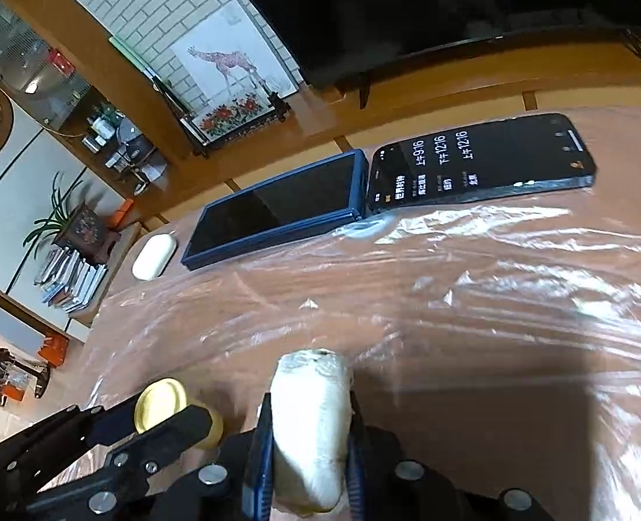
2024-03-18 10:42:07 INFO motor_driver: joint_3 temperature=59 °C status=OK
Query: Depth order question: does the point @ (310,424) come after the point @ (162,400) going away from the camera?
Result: No
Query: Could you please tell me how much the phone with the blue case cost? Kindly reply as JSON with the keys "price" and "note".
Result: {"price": null, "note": "The photo does not show what the phone cost, so I cannot tell."}
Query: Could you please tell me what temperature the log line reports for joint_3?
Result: The log line reports a temperature of 59 °C for joint_3.
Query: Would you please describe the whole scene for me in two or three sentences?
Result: Two phones and a small white rounded object lie on a table covered with clear plastic, while black gripper jaws in the foreground are on either side of a whitish, wrapped-looking object. A round yellow object sits beside the gripper on the left. Behind the table are a wooden cabinet with a television, a framed picture of a giraffe with red flowers, a potted plant and a stack of books or papers.
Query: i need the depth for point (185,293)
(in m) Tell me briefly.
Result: Point (185,293) sits 0.29 m from the camera.
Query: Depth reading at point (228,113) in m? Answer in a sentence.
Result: Seen from the camera, point (228,113) lies at a depth of 1.32 m.
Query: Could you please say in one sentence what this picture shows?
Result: The picture shows a black gripper around a whitish object at a plastic-covered table with two phones on it, in a room with wooden furniture and a television.
